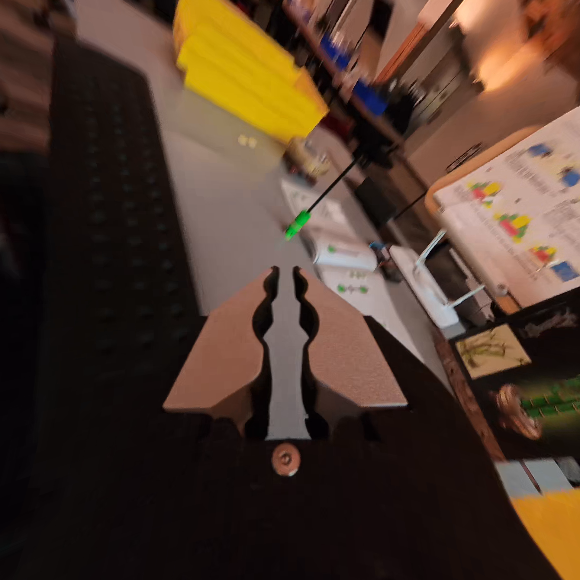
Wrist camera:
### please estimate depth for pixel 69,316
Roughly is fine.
Close to 6 in.

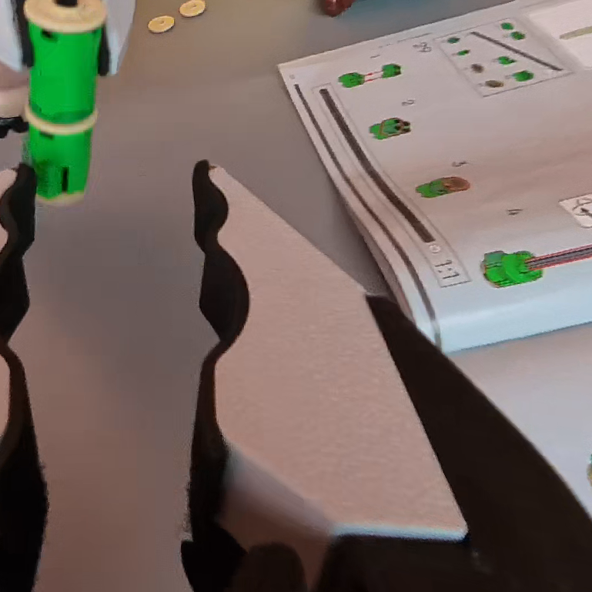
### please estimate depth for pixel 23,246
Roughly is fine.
Close to 5 in.

